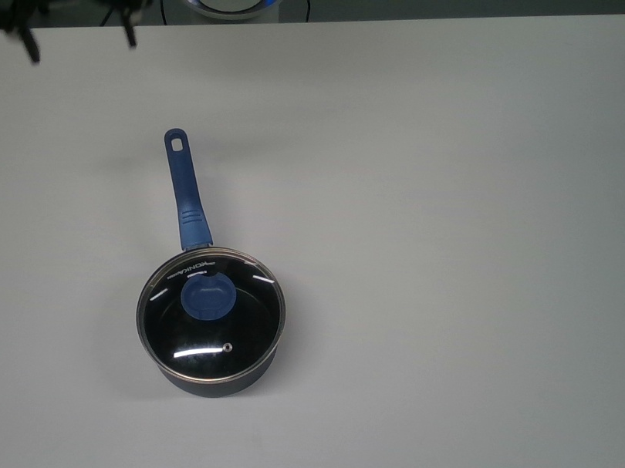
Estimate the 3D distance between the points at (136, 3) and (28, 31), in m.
0.106
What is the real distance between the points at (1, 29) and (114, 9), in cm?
10.3
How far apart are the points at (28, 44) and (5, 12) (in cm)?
3.2
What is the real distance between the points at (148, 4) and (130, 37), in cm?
4.2
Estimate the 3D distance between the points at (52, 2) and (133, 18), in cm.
7.2
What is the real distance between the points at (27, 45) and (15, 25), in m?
0.025
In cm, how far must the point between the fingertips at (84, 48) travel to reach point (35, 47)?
4.5
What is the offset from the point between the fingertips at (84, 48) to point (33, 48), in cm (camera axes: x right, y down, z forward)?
-4.3, 0.6, -1.7
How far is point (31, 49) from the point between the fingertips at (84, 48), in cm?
4.9
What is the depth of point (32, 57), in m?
0.644
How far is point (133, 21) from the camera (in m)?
0.637
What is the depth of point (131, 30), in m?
0.643
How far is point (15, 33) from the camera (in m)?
0.618
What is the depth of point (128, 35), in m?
0.645
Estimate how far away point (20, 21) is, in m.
0.609
